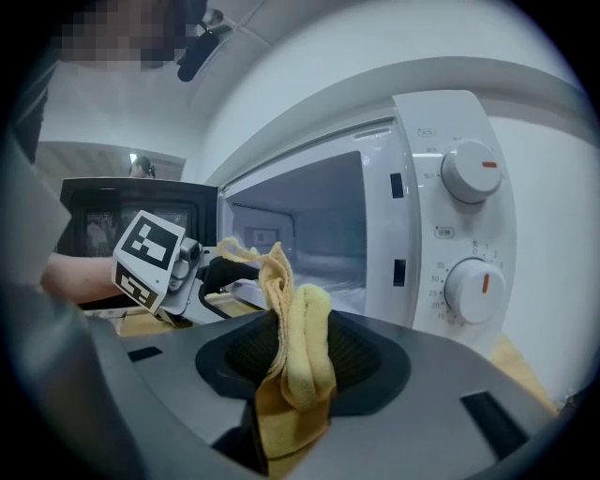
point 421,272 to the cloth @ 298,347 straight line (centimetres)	9.7
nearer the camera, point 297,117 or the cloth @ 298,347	cloth @ 298,347
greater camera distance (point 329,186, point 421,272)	point 329,186
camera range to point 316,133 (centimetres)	63.7
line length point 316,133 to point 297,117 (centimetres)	13.0
